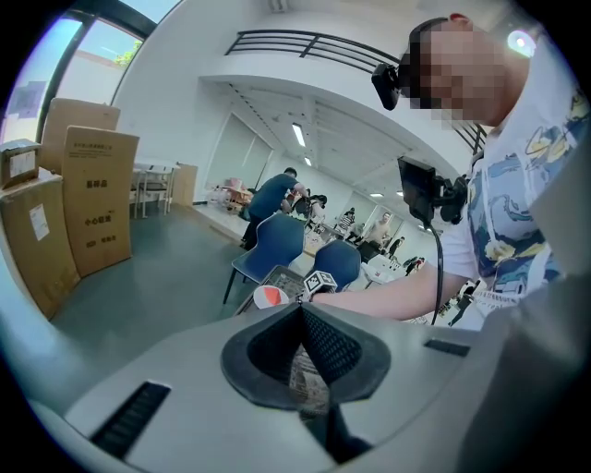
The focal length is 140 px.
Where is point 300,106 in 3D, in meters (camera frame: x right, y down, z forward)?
(0.081, -2.541, 2.171)

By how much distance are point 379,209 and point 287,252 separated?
467.0 centimetres

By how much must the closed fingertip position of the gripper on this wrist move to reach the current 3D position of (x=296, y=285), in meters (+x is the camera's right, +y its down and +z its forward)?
(-0.006, 0.220, 0.636)

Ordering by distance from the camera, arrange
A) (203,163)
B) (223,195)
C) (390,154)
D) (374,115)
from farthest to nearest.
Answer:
(223,195), (203,163), (390,154), (374,115)

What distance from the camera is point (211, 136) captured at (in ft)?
8.301

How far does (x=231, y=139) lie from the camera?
3.226 meters

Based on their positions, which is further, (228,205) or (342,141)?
(228,205)

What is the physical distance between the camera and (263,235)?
125.7cm

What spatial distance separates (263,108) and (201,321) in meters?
4.332

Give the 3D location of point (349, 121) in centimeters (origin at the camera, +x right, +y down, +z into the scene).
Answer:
(95.0, -204.8, 200.4)

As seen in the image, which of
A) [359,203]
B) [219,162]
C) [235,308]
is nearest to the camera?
[235,308]

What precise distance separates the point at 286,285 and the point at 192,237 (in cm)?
174.5

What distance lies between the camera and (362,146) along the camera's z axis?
260.3 cm

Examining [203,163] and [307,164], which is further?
[307,164]

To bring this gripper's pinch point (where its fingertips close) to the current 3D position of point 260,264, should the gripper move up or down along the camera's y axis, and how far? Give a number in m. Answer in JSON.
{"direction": "down", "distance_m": 0.194}

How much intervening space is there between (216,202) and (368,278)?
4188 millimetres

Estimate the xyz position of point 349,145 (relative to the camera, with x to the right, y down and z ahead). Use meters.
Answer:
(1.274, -2.168, 2.901)

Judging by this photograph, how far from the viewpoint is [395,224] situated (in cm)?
446.7

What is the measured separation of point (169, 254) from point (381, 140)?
365.3 centimetres

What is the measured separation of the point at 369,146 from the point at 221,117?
11.126 feet

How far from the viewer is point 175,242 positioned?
4.711 feet

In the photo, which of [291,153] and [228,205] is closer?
[228,205]

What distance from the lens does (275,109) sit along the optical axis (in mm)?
2638

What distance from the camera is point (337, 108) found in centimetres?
180.5

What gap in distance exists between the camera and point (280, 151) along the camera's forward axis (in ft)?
16.726

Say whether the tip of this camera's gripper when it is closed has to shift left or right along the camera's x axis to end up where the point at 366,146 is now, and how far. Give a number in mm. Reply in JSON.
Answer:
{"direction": "right", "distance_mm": 1486}

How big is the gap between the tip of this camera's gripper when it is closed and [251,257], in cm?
114.2
